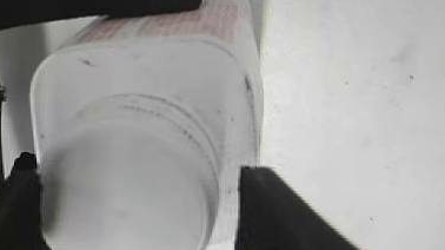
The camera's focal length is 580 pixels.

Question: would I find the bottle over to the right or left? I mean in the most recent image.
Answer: left

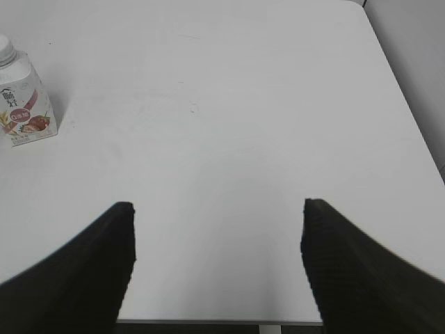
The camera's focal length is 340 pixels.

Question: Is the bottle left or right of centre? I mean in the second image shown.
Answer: left

